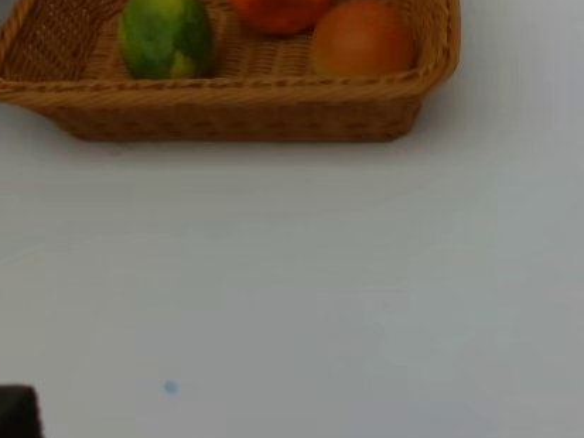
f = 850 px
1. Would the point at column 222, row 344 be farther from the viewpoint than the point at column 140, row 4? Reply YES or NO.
NO
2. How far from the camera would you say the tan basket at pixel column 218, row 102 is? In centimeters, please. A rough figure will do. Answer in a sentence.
The depth of the tan basket at pixel column 218, row 102 is 49 cm.
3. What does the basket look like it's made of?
It seems to be made of woven wicker or a wicker-like material.
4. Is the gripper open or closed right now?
I can't tell, because only a dark shape at the lower left corner is visible and it doesn't show whether the gripper is open or closed.
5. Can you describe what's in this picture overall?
A brown woven basket holding a green fruit-like item and two orange-red round ones sits on a pale surface, partly cut off at the top. Most of the surface is empty apart from a small blue dot. A dark shape pokes in at the lower left corner.
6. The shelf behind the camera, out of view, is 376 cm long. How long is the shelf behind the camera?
The shelf behind the camera is 376 cm long.
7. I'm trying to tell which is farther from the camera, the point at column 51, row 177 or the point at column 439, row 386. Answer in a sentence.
Given the point at column 51, row 177 and the point at column 439, row 386, the farther one from the lens is the point at column 51, row 177.
